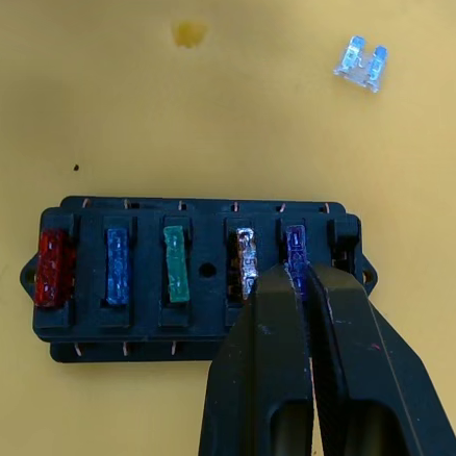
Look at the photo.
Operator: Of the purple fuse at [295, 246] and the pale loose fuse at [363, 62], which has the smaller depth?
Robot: the purple fuse
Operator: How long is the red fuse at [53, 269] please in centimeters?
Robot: 1.9 centimeters
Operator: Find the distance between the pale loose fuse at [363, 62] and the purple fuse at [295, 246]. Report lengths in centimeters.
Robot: 8.7 centimeters
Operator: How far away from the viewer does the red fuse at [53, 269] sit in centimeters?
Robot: 10.0 centimeters
